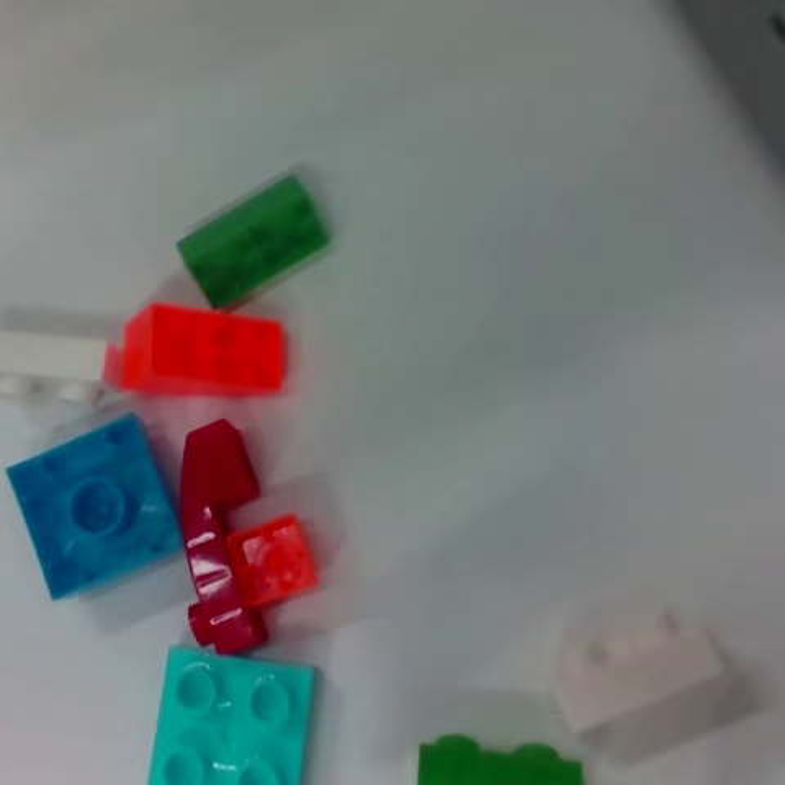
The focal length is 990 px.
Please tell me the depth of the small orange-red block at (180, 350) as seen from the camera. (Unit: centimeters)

It's roughly 21.6 cm from the lens.

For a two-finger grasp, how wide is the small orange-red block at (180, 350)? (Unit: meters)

It measures about 0.018 m.

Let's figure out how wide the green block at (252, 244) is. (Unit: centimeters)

Something like 1.8 cm.

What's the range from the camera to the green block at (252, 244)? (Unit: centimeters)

The green block at (252, 244) sits about 22.6 cm away.

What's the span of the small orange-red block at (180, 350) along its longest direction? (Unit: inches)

Approximately 1.4 in.

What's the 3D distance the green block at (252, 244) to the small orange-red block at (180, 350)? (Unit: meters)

Around 0.031 m, point to point.

